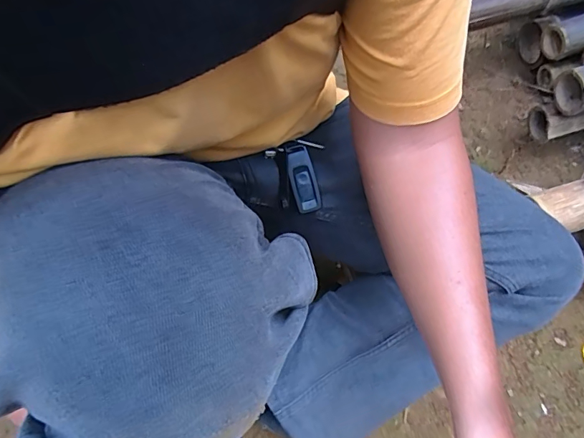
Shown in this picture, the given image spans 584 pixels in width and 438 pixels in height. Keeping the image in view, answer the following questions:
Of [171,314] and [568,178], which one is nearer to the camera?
[171,314]

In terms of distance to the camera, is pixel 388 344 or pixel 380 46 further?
pixel 388 344

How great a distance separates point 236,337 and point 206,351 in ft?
0.047

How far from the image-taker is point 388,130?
0.356 meters

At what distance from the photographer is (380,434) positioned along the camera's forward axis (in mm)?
611

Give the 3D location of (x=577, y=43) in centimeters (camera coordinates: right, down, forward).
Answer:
(52.6, -32.2, 77.8)

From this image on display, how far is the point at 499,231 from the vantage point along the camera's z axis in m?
0.449

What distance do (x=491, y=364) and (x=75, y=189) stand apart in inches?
11.84

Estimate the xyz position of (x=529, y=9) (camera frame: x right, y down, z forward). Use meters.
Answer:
(0.423, -0.371, 0.757)

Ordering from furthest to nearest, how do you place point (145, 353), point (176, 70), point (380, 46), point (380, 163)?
point (380, 163) > point (380, 46) > point (176, 70) > point (145, 353)

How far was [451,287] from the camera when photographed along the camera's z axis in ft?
1.087

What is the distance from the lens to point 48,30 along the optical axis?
20.2cm

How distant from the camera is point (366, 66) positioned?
325 mm

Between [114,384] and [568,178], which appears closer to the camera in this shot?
[114,384]

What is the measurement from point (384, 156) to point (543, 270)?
22.1 centimetres

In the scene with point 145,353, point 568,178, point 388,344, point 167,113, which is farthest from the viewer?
point 568,178

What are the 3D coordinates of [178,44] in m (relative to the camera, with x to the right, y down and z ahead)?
(-0.057, -0.088, 0.225)

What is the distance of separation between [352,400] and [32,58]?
459 millimetres

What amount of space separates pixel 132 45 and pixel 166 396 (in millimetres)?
162

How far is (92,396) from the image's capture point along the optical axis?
0.165m

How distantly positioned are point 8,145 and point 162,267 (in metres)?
0.137

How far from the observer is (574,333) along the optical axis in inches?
25.72

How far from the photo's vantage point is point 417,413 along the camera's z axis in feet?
2.026
